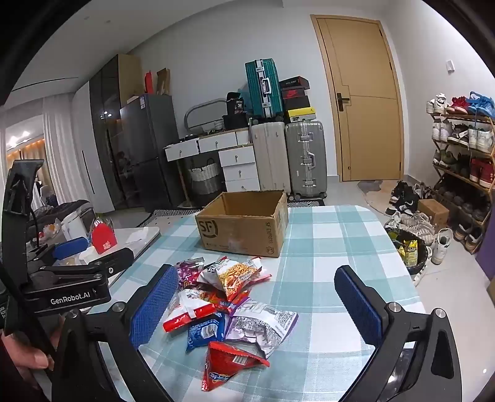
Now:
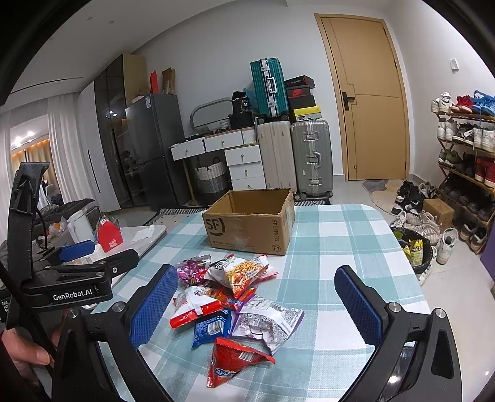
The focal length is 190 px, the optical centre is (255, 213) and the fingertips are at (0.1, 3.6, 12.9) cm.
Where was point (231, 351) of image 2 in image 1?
[224, 355]
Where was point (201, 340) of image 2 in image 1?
[195, 343]
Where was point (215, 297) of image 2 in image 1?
[209, 300]
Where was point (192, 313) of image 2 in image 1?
[185, 317]
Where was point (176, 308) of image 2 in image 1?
[169, 311]
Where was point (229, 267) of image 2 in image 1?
[222, 270]
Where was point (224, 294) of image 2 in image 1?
[217, 297]
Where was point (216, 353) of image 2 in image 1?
[209, 357]
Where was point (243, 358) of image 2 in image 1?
[237, 362]
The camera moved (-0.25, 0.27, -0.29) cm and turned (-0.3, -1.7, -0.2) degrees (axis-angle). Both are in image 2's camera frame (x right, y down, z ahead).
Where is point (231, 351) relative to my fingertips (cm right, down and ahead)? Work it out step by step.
Match in image 1: (224, 355)
Lens distortion: too large to triangulate
Depth ≈ 18.3 cm
Right of the camera ≈ -2.9 cm
Down from the camera ≈ 16.8 cm
Offset = (right, down, depth) - fingertips = (-2.9, 16.8, 18.3) - (0.1, 3.6, 12.9) = (-3.0, 13.2, 5.4) cm
Between the fingers? no
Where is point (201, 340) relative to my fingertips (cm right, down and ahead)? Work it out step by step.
Match in image 1: (195, 343)
Lens distortion: too large to triangulate
Depth ≈ 25.6 cm
Right of the camera ≈ -9.0 cm
Down from the camera ≈ 21.3 cm
Offset = (right, down, depth) - fingertips = (-9.0, 21.3, 25.6) - (0.1, 3.6, 12.9) = (-9.1, 17.7, 12.7) cm
Between the fingers? no
